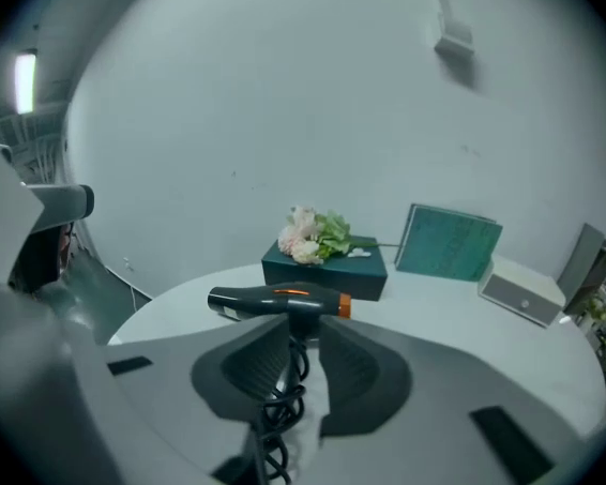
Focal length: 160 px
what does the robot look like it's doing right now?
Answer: It looks like the gripper is picking up or moving a hair dryer at a white table.
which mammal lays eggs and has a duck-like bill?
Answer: The platypus
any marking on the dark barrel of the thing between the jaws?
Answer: Yes, there's a bright orange streak along the dark barrel.
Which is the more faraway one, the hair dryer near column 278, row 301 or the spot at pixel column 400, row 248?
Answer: The spot at pixel column 400, row 248
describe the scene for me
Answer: A gripper with two dark pads is at a hair dryer over a round white table against a plain pale wall. Behind it are a dark green box with artificial-looking flowers on top, a green book-like panel leaning on the wall, and a small white box with a grey front. A lit ceiling lamp shows at the upper left.
